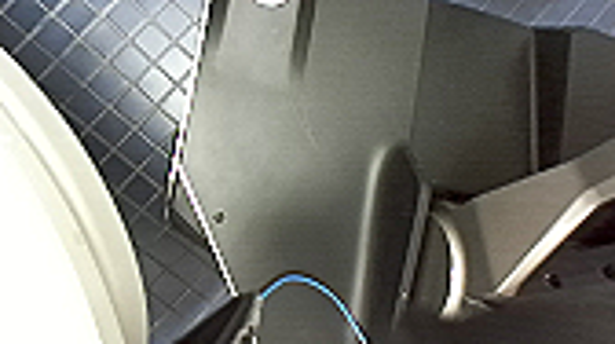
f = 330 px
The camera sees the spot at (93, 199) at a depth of 18.5 centimetres.
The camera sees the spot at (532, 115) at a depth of 42.6 centimetres.
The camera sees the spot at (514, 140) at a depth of 41.7 centimetres.
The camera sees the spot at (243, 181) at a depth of 31.4 centimetres.
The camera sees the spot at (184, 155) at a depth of 30.7 centimetres.
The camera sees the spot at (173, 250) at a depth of 60.9 centimetres.
